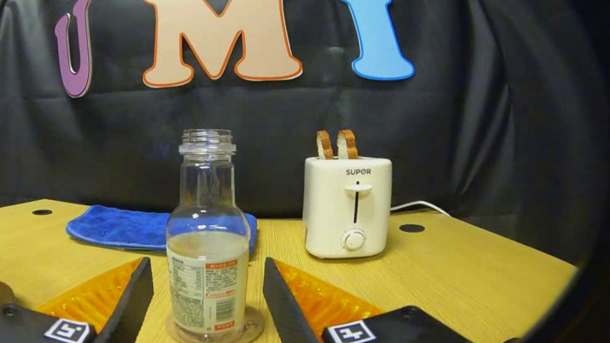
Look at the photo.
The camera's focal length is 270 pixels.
<question>Depth of the blue towel at pixel 115,227 from the viewer (millimetres)? Roughly is fine.</question>
<answer>382 millimeters</answer>
<question>The white toaster at pixel 348,205 vs the round coaster at pixel 215,340: is the first one nearer the camera? True or false?</question>
<answer>false</answer>
<question>How much distance separates the camera from the spot at pixel 341,52 (millimetres)? Roughly is fine.</question>
<answer>555 millimeters</answer>
